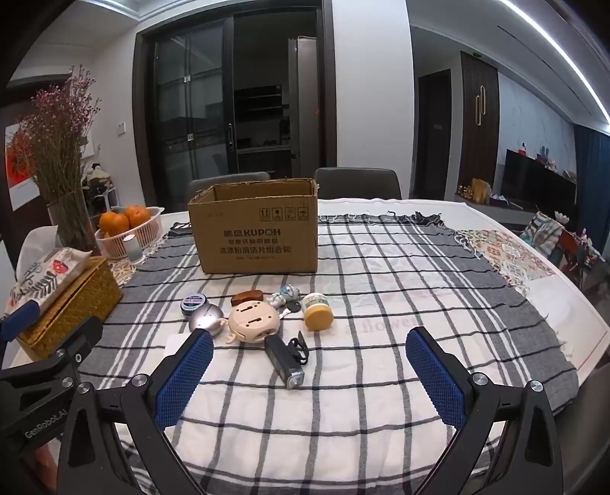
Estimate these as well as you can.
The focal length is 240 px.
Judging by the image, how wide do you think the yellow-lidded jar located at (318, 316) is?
Roughly 3.7 centimeters.
